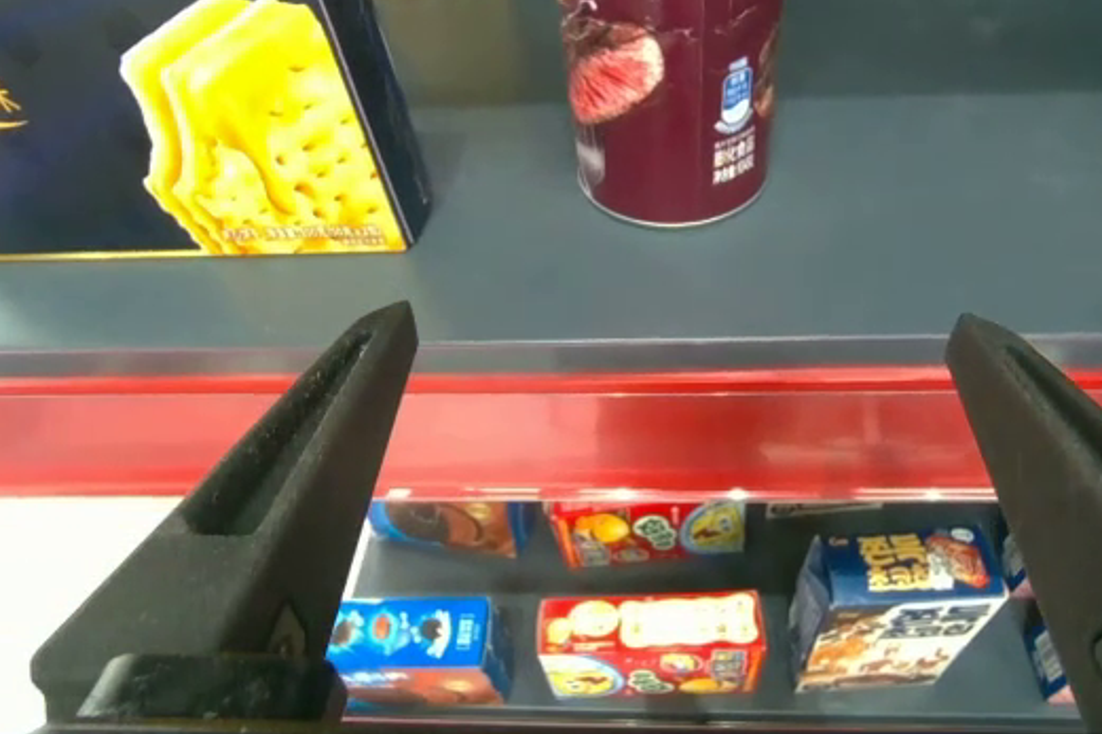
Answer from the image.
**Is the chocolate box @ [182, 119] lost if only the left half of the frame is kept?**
no

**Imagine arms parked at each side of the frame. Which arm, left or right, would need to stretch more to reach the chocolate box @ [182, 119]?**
right

